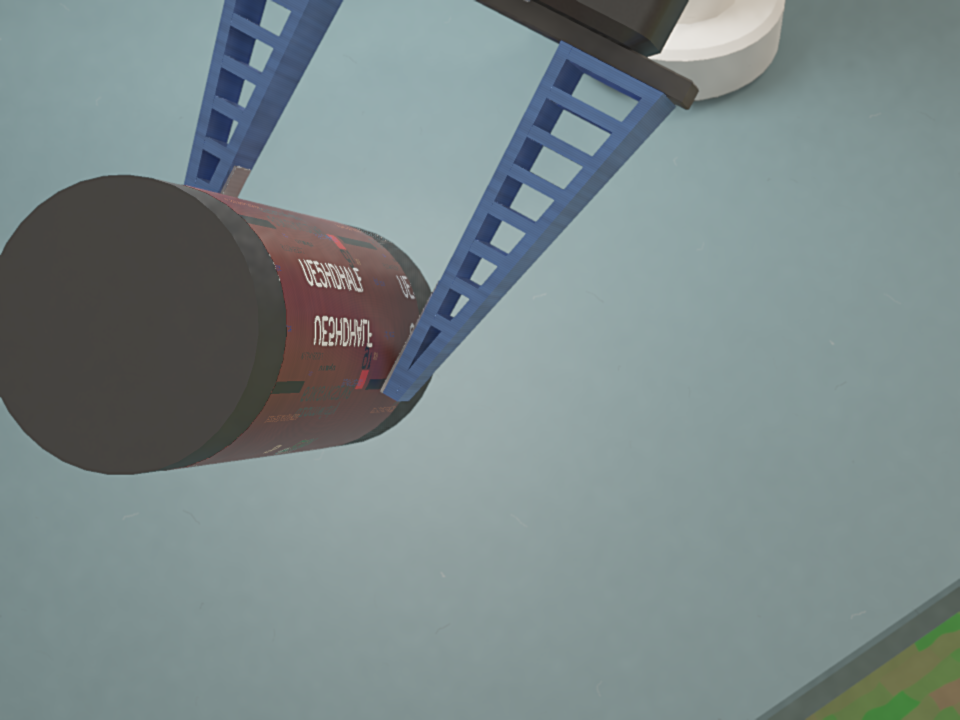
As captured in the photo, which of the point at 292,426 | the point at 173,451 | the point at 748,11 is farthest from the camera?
the point at 748,11

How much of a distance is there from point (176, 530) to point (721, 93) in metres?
0.373

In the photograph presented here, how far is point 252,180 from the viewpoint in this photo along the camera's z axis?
86.2 cm

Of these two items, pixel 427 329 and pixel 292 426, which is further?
pixel 427 329

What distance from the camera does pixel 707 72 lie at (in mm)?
877

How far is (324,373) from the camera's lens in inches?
14.69

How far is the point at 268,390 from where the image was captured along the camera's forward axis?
0.345 m

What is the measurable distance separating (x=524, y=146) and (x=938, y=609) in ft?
1.244

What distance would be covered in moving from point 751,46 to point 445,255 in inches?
7.87

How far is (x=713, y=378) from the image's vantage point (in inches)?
30.38

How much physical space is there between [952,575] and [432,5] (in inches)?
17.40

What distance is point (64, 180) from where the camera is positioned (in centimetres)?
86.5

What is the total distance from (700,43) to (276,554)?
1.156ft

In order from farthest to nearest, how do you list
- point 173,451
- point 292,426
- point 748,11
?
point 748,11
point 292,426
point 173,451

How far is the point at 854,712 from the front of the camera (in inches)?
63.01

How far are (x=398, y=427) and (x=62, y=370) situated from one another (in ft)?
1.369

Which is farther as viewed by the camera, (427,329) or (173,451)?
(427,329)

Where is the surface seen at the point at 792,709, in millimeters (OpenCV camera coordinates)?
(124, 138, 672)

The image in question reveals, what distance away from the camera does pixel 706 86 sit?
0.884m

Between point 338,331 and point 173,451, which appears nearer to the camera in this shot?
point 173,451

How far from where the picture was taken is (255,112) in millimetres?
423

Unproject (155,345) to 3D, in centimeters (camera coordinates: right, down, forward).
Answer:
(-6.5, -0.3, 33.8)

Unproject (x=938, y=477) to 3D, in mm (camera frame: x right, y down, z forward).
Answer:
(198, 51, 733)
